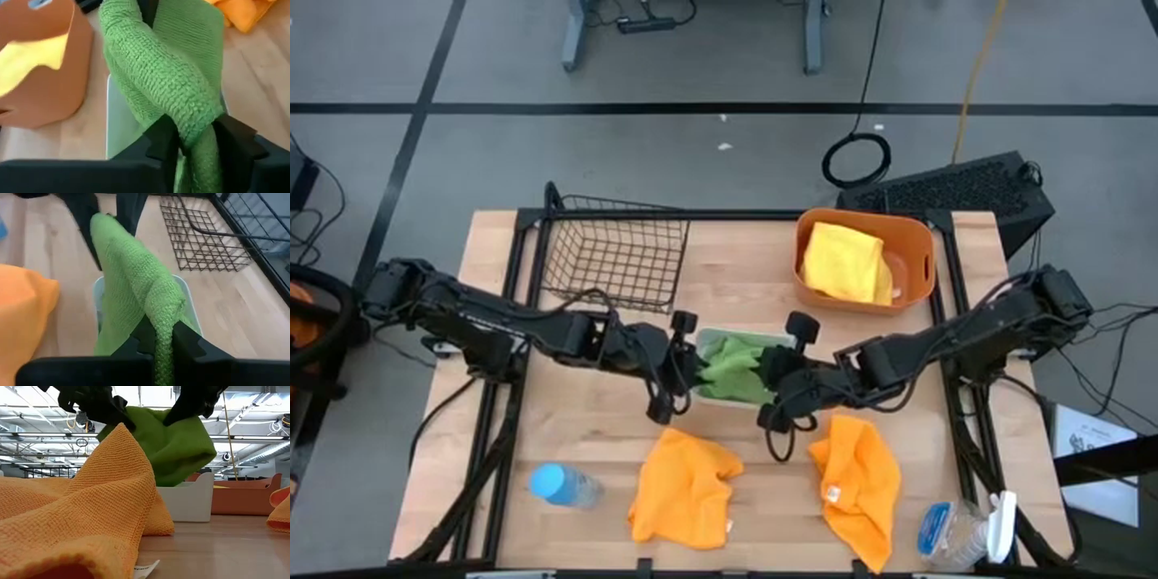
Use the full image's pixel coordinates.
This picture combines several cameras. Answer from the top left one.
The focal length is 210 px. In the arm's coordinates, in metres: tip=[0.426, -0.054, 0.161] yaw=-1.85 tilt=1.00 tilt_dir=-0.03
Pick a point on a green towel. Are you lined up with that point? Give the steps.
Green towel: at (193, 135)
Where the gripper would land if lowered vertically: (193, 121)
Gap right in the picture ≈ 0.005 m
Gap up in the picture ≈ -0.015 m
Picture right, in the arm's axes = (cos(yaw), sin(yaw)) = (cos(-1.85), sin(-1.85)) = (-0.276, -0.961)
Picture up, in the arm's axes = (-sin(yaw), cos(yaw)) = (0.961, -0.276)
Move = gap right × picture right + gap up × picture up = 0.005 × (-0.276, -0.961) + (-0.015) × (0.961, -0.276) = (-0.016, -0.001) m
Target = tip + move = (0.426, -0.054) + (-0.016, -0.001) = (0.410, -0.055) m
Distance to move = √((-0.016)² + (-0.001)²) = 0.016 m
Lined up (within 0.02 m)? 0.016 < 0.02, so yes
